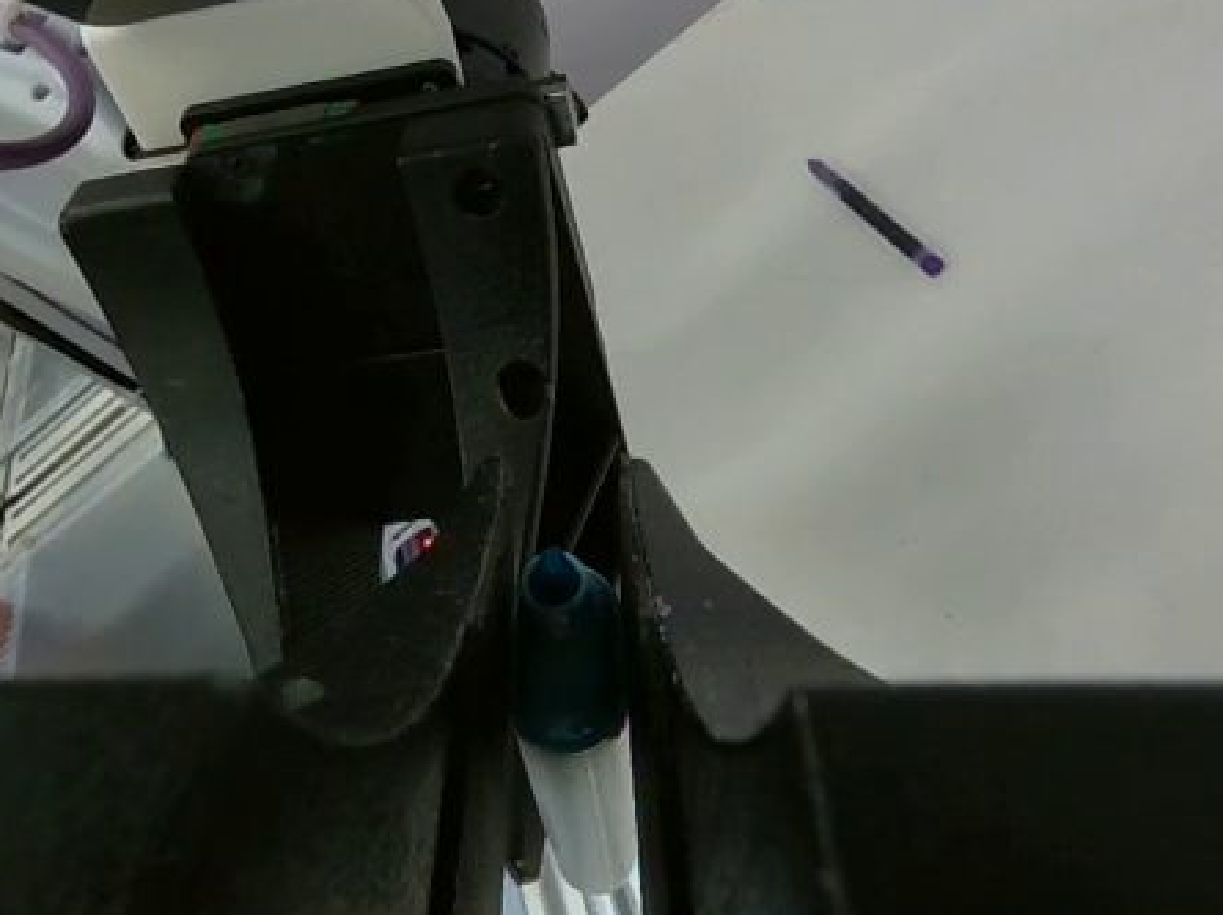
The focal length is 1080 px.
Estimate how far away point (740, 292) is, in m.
0.574
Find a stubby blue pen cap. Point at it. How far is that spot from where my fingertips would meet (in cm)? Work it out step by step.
Where the fingertips would meet: at (569, 485), depth ≈ 14.9 cm
Stubby blue pen cap: at (567, 608), depth ≈ 12.0 cm
Forward = object depth - fingertip depth = 12.0 - 14.9 = -2.9 cm
Right of the fingertips ≈ 0.0 cm
Down from the fingertips ≈ 1.0 cm
Straight-line distance = √(forward² + right² + down²) = √((-2.9)² + 0.0² + 1.0²) = 3.1 cm
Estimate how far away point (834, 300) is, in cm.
53.4
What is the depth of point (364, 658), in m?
0.082
